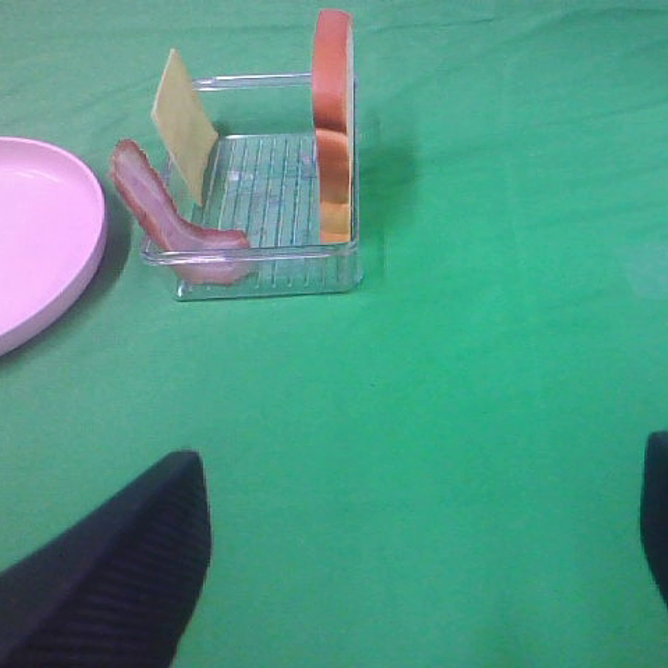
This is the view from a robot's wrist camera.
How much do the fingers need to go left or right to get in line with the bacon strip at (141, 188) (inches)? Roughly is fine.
6 inches left
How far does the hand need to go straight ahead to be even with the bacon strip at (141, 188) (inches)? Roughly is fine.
13 inches
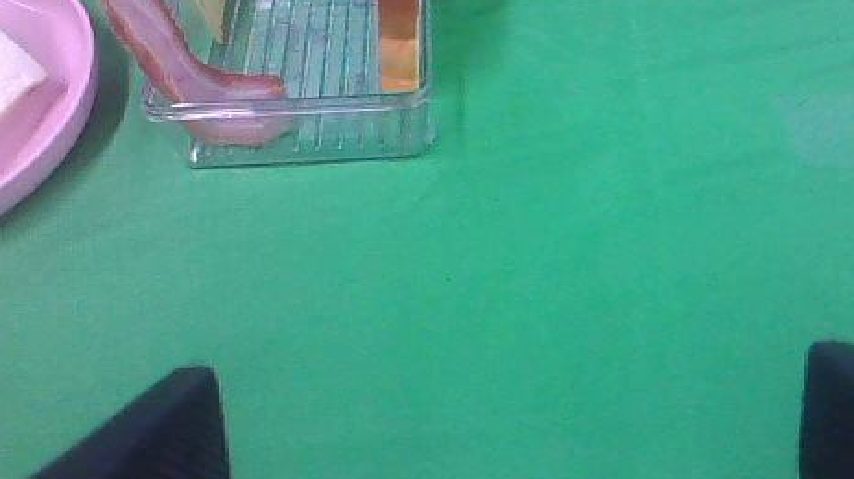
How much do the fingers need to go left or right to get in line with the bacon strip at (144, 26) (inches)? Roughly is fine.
6 inches left
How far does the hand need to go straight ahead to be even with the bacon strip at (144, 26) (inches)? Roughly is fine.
13 inches
